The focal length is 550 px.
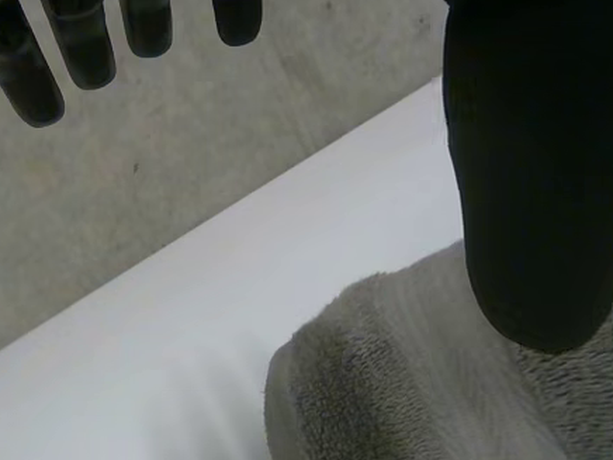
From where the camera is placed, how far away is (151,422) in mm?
412

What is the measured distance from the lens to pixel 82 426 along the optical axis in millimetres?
432

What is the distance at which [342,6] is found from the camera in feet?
2.296

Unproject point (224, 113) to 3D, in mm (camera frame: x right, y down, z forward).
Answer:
(-101, -142, 668)

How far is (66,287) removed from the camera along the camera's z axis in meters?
0.633

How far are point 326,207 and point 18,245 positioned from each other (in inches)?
13.85

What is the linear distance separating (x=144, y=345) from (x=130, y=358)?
0.018m

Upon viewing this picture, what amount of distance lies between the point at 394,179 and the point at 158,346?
0.960 feet

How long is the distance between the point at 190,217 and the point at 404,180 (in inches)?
10.47

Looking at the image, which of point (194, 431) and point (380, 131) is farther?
point (380, 131)

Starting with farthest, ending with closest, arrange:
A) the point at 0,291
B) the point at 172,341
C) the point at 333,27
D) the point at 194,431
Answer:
the point at 333,27, the point at 0,291, the point at 172,341, the point at 194,431

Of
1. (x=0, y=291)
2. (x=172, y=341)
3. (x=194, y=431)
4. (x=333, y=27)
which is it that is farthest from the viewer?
(x=333, y=27)

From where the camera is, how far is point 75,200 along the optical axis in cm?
61.6

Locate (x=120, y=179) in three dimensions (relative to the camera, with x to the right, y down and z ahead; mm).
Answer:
(-219, -60, 633)

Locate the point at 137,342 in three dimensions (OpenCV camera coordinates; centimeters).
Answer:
(-16.4, 10.9, 51.8)

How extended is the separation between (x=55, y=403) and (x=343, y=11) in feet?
1.828

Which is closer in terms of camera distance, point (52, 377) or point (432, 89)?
point (52, 377)

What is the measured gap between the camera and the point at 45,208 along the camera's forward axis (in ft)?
1.986

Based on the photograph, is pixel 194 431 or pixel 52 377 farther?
pixel 52 377

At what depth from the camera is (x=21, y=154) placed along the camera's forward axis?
0.582 meters

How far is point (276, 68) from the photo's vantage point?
68.2cm

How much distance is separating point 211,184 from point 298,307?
262 millimetres

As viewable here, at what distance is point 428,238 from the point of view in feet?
1.580
